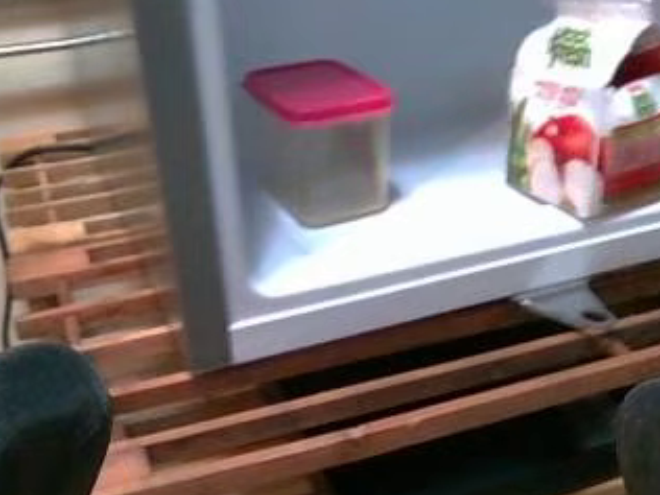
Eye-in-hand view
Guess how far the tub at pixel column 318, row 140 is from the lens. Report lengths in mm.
Around 440 mm.
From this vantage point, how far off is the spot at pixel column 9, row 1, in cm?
Depth: 68.9 cm.
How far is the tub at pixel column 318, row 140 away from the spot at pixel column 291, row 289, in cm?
Somewhere around 8.4 cm.
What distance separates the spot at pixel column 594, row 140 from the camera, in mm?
I'd estimate 432 mm.
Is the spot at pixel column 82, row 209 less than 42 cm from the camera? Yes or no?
No
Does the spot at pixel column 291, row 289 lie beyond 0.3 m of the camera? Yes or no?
Yes
